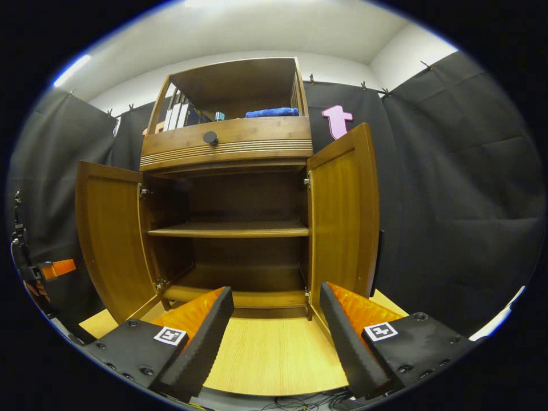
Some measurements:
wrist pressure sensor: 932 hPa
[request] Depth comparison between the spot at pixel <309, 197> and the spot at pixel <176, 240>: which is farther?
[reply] spot at pixel <176, 240>
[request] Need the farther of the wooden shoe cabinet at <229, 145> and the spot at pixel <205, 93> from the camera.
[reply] spot at pixel <205, 93>
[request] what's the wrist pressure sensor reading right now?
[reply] it's reading 932 hPa.
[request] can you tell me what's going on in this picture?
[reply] a gripper with orange and black fingers is facing a wooden cabinet with its two doors open and empty shelves inside, with black curtains hung around it.
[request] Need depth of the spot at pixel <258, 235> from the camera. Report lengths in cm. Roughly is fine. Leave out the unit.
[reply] 48
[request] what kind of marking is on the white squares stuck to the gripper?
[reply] they have black and white square patterns, like printed tracking markers.
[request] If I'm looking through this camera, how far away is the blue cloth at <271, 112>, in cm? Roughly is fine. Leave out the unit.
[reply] 50
